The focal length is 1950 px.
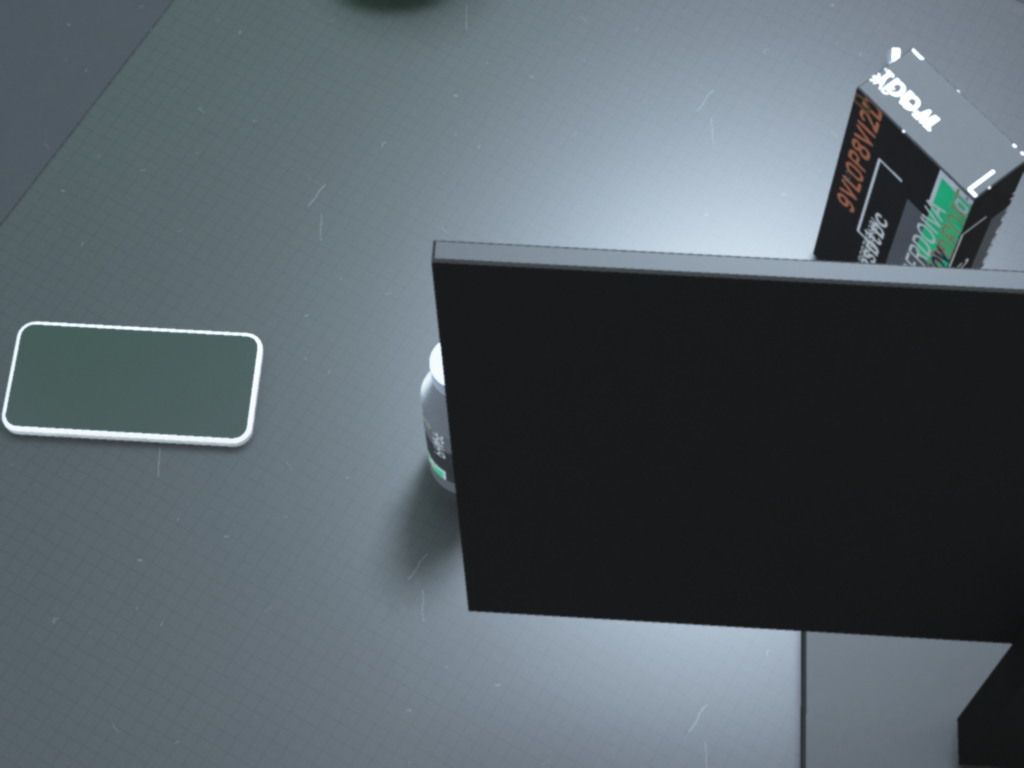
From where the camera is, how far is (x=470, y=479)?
2.560ft

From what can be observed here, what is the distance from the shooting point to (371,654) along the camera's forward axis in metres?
1.071

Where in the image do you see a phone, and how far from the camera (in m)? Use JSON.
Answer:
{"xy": [133, 384], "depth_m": 1.133}

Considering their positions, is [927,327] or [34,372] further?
[34,372]

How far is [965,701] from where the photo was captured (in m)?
1.045

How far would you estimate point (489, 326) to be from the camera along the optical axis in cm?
65.4

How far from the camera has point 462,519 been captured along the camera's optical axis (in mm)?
822

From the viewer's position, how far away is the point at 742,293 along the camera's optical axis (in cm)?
62.0

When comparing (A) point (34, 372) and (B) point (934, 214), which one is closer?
(B) point (934, 214)

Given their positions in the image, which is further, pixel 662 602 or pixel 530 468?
pixel 662 602

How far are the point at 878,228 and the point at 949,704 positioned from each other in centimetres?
26.3

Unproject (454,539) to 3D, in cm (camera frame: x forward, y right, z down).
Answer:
(109.9, -3.2, 8.8)

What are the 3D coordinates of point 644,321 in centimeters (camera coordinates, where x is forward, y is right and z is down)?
(64.2, 4.4, -2.1)

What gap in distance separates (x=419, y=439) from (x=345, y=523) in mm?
66

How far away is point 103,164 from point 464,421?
55.3 cm

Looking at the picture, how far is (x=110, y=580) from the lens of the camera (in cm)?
109.1

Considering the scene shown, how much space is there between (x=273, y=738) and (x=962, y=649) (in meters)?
0.377

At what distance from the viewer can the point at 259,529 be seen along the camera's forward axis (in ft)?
3.618
